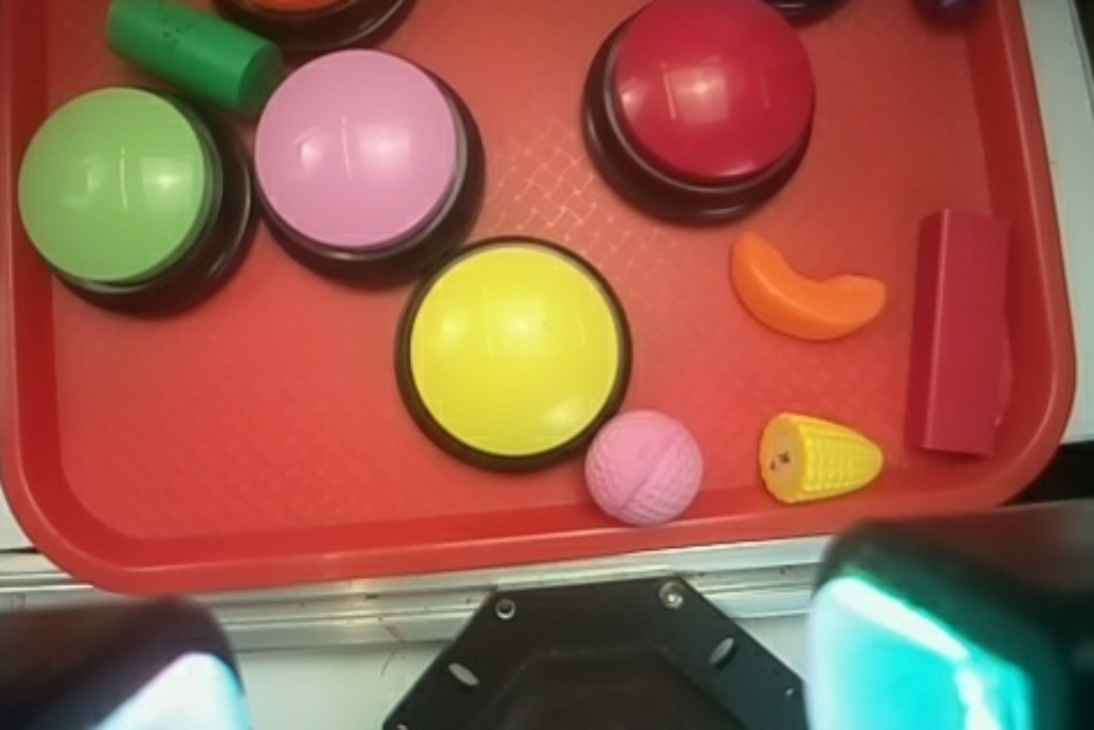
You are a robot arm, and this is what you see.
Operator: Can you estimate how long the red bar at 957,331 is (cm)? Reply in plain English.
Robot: The real-world length of the red bar at 957,331 comes to approximately 9.3 centimetres.
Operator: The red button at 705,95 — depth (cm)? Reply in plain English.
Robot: The red button at 705,95 is at a depth of 25.9 centimetres.
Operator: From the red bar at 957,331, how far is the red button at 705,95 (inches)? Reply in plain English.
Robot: The red button at 705,95 lies at a distance from the red bar at 957,331 of about 5.3 inches.
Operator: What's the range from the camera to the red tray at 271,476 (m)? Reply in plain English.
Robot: Relative to the camera, the red tray at 271,476 sits at a depth of 0.287 metres.
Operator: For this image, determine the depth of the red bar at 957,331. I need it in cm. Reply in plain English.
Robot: From the viewpoint of this photo, the red bar at 957,331 is 28.6 centimetres away.
